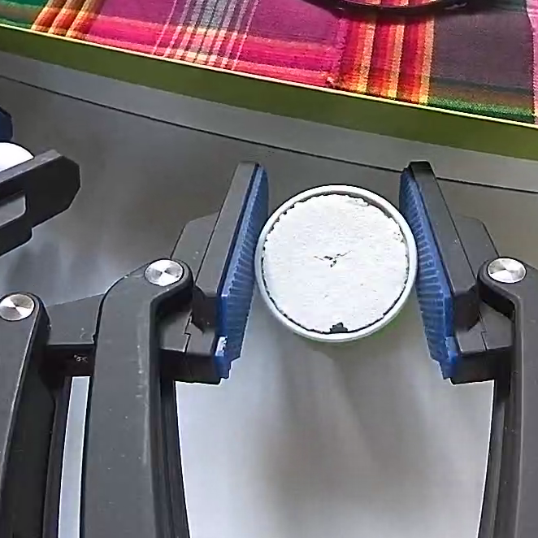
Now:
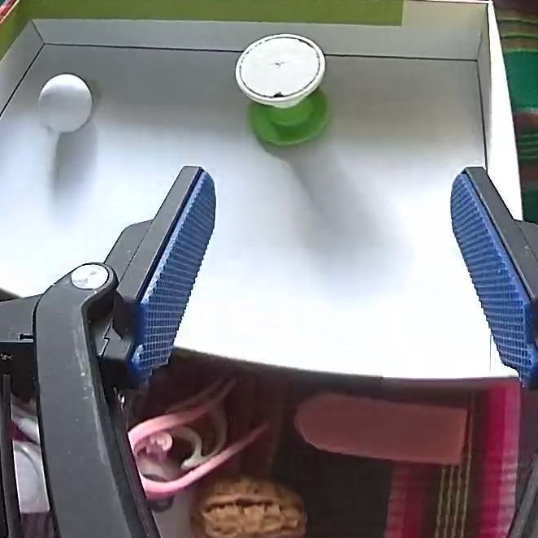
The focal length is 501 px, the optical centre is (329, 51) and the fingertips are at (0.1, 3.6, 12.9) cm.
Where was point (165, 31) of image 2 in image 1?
[155, 101]
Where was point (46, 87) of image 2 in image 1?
out of view
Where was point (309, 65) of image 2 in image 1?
[389, 263]
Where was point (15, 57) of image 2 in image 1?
out of view
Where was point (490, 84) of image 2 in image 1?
out of view
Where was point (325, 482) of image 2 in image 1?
out of view
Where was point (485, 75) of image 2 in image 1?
out of view
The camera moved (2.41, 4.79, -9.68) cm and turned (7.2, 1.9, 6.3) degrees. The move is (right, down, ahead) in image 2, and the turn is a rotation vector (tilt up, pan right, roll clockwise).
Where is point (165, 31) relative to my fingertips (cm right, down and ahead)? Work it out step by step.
Match in image 1: (155, 101)
Lens distortion: small
Corrected for the turn = (155, 101) rotated by (-7.2, -1.9, -6.3) degrees = (142, 187)
Shift in y = 187 - 31 = 156 px
Pixels from centre = 187 - 51 = 136 px
Depth = (focal length * move down - pixels from centre * move ahead) / shift = (501 * 4.79 - 136 * (-9.68)) / 156 = (2399.79 - (-1316.48)) / 156 = 3716.27 / 156 = 23.8 cm
Right of the camera: about -8.1 cm
Down from the camera: about -1.0 cm
Offset = (right, down, depth) - fingertips = (-8.1, -1.0, 23.8) - (0.1, 3.6, 12.9) = (-8.2, -4.6, 10.9) cm
Between the fingers? no
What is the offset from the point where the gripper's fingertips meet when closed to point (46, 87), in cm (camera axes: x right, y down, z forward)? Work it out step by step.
Match in image 1: out of view, so can't triangulate
Depth by eye: about 19.8 cm
Right of the camera: about -12.6 cm
Down from the camera: about 1.6 cm
Offset = (right, down, depth) - fingertips = (-12.6, 1.6, 19.8) - (0.1, 3.6, 12.9) = (-12.7, -2.0, 6.9) cm
Between the fingers? no
